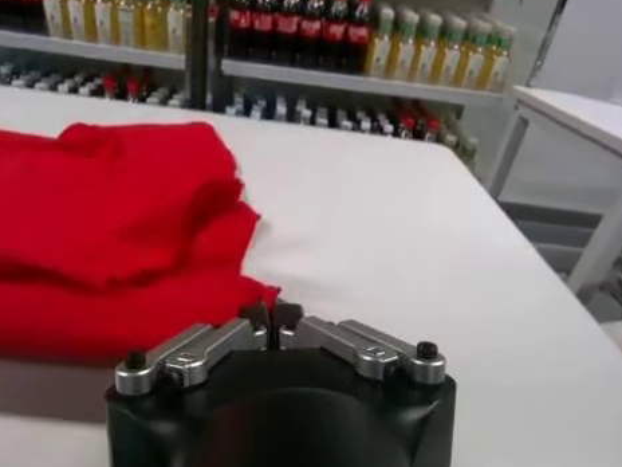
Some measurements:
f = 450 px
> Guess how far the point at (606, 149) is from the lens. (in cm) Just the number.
92.9
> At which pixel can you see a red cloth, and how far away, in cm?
(38, 219), 32.2 centimetres
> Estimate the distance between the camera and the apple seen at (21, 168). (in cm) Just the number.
apple not found
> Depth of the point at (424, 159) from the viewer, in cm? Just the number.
61.4
